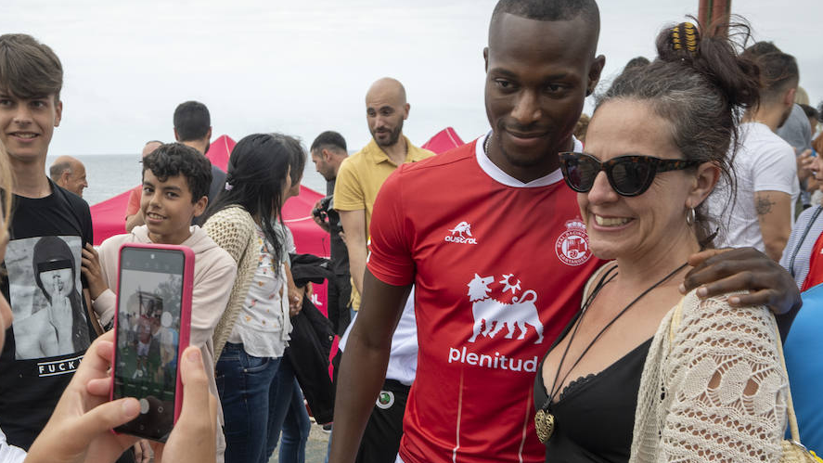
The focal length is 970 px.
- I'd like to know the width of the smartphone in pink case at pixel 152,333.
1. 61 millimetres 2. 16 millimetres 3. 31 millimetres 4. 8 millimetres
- 1
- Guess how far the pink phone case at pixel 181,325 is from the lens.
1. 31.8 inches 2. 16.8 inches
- 1
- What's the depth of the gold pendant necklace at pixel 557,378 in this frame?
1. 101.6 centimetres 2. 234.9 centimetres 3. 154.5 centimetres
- 1
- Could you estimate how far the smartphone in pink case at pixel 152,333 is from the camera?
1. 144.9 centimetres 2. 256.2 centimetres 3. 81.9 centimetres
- 3
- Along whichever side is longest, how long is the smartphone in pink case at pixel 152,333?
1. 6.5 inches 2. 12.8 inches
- 1
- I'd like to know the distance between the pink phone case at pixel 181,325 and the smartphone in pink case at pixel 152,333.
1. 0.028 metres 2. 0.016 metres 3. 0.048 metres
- 1
